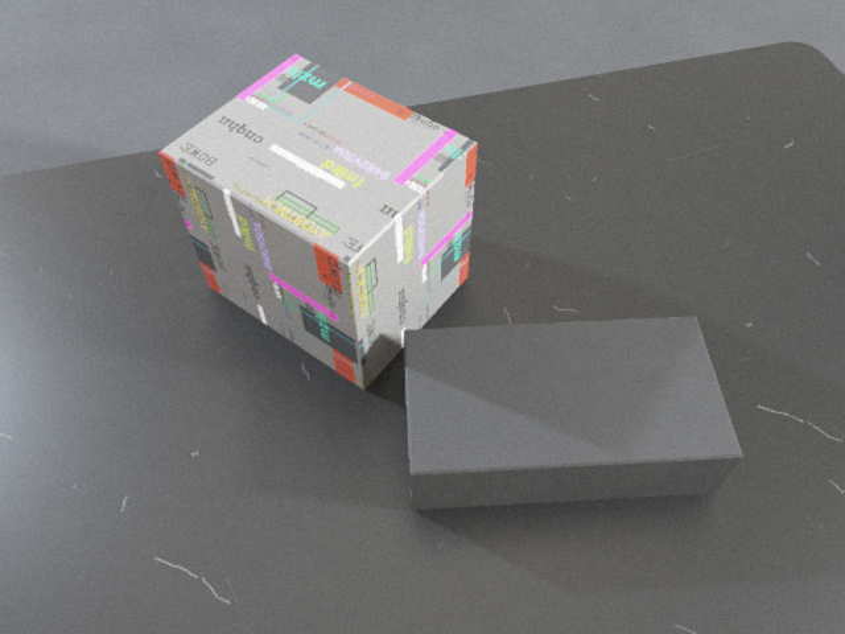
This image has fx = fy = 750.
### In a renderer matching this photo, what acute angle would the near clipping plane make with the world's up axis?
Around 54 deg.

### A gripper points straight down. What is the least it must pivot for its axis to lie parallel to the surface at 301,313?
Around 0 deg.

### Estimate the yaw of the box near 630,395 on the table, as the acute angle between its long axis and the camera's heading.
Around 87 deg.

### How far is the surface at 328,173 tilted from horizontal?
Around 0 deg.

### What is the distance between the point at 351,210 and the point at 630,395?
Around 0.12m.

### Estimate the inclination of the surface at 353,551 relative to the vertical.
Around 90 deg.

